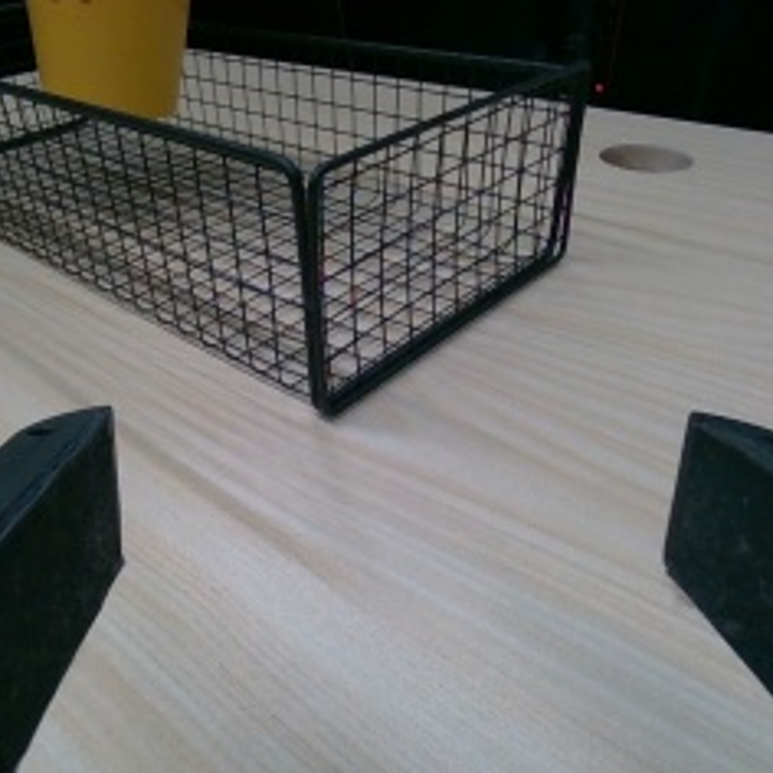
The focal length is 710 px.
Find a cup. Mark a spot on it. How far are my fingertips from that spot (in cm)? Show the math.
Where the fingertips would meet: at (379, 434), depth ≈ 11.2 cm
Cup: at (109, 54), depth ≈ 30.7 cm
Ahead = object depth - fingertip depth = 30.7 - 11.2 = 19.5 cm
Right of the fingertips ≈ -10.1 cm
Down from the fingertips ≈ -15.3 cm
Distance = √(ahead² + right² + down²) = √(19.5² + (-10.1)² + (-15.3)²) = 26.8 cm
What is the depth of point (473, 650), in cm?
15.3
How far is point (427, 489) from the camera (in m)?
0.194
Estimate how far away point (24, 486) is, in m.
0.068
